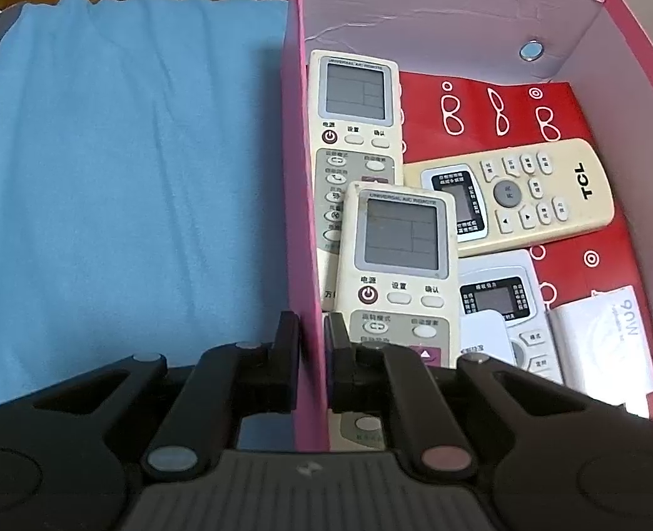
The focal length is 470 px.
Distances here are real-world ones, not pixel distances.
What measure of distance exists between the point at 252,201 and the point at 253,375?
0.518ft

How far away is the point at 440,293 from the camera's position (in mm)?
190

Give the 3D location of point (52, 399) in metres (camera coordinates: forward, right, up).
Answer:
(0.072, -0.049, -0.026)

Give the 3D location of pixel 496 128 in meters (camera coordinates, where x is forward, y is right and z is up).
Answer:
(0.268, 0.106, 0.082)

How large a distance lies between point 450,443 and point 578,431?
2.2 cm

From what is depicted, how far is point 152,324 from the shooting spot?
21.3 cm

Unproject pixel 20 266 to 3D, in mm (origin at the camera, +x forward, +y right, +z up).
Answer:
(208, -160, -5)

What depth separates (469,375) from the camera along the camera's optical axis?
0.291 feet

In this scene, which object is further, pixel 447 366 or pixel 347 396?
pixel 447 366

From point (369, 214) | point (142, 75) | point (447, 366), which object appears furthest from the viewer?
point (142, 75)

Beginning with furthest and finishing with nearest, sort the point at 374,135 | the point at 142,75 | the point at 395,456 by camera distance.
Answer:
1. the point at 142,75
2. the point at 374,135
3. the point at 395,456

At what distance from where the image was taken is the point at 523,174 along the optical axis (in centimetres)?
23.5

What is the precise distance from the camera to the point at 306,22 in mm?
241

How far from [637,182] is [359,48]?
0.187m

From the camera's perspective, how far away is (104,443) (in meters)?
0.062

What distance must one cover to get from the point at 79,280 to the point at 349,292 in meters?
0.136

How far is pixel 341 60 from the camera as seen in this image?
239 millimetres

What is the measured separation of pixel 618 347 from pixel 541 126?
0.488ft

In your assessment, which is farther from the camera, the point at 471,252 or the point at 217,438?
the point at 471,252

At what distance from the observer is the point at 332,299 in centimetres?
20.0

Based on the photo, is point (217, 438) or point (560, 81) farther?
point (560, 81)

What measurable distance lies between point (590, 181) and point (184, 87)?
9.75 inches

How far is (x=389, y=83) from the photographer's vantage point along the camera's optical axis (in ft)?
0.790
